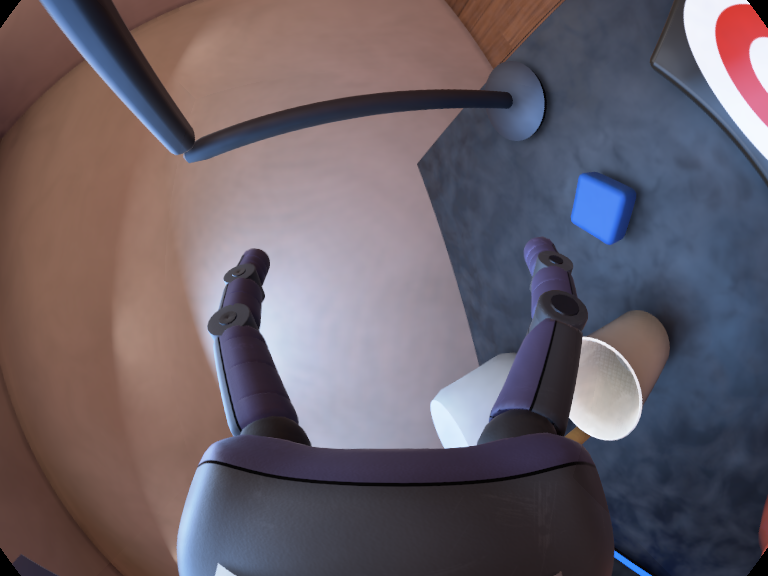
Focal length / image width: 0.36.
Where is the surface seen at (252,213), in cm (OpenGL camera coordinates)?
(-38.4, 21.7, -73.4)

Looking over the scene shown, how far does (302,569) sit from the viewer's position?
0.021 metres

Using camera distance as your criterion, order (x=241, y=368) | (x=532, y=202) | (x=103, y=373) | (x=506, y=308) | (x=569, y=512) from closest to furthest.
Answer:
(x=569, y=512) → (x=241, y=368) → (x=532, y=202) → (x=506, y=308) → (x=103, y=373)

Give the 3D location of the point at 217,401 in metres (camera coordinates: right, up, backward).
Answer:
(-0.507, -0.345, -0.698)

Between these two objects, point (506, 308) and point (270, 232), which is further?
point (270, 232)

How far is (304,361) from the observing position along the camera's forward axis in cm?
76.3

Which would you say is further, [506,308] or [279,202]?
[279,202]

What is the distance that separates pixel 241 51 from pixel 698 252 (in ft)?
4.363

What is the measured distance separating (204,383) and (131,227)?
0.564 metres

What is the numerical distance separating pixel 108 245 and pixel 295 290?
71.4 centimetres

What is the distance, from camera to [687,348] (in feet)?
0.438

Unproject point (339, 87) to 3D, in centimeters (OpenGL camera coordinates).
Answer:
(-15.5, 70.0, -79.3)

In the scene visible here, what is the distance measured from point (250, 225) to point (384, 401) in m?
0.663

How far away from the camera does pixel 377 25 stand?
0.828m

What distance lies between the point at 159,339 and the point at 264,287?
398mm

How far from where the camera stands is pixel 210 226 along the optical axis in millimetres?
703

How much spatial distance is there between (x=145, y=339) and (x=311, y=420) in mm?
595

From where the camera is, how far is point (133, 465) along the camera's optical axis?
592 mm

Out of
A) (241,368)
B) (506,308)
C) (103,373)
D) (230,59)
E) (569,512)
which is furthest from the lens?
(230,59)

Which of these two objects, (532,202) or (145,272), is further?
(145,272)

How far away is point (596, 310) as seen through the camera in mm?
239

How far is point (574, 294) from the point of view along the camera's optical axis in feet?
0.285

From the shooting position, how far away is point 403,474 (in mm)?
36
